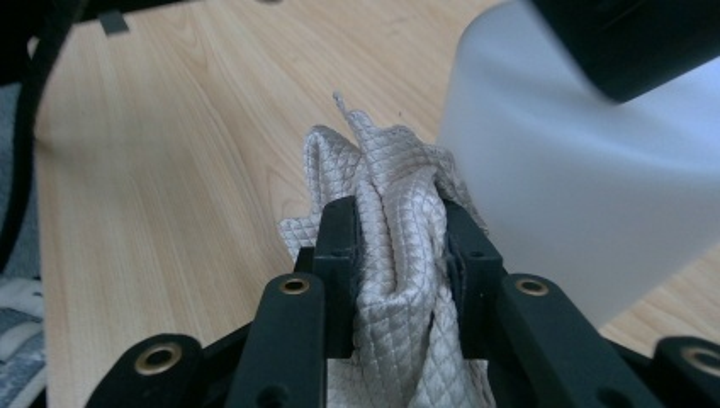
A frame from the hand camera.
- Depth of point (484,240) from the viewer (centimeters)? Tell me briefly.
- Looks like 8.3 centimetres.
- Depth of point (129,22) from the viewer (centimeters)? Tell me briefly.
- Looks like 36.2 centimetres.
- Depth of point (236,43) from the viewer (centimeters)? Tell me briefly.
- Looks like 33.6 centimetres.
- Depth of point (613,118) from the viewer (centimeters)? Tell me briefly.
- Looks like 8.0 centimetres.
